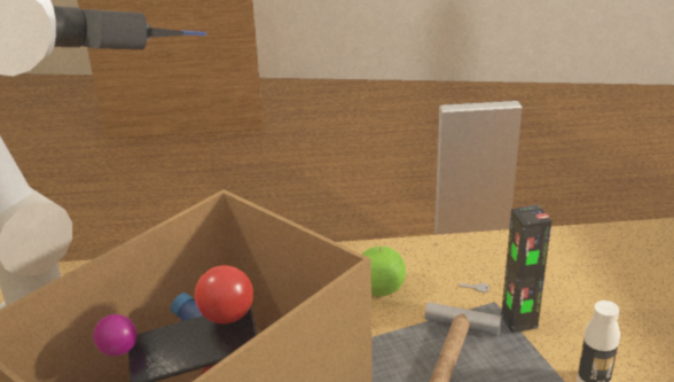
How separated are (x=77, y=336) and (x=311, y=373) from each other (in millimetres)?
292

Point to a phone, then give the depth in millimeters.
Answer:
(186, 347), 969 millimeters

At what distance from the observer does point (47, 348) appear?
971 millimetres

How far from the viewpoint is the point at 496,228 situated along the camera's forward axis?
2469 millimetres

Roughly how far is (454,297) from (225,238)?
0.37m

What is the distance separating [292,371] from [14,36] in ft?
1.75

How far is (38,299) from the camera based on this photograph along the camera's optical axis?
3.082 ft

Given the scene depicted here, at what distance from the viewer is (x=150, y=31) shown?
3.664 feet

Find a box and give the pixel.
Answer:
(525,267)

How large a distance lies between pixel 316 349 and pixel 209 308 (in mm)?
133

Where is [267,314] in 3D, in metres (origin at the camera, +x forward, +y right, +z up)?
(1.168, -0.099, -0.178)

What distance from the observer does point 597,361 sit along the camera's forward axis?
103.8 cm

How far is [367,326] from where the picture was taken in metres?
1.02

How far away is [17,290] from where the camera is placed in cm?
113.5

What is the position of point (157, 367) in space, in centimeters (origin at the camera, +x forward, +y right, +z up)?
(95.4, -20.9, -20.6)

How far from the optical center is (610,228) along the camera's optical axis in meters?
1.40

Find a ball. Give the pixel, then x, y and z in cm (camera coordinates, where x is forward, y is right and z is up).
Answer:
[115,335], at (94.7, -25.6, -16.7)
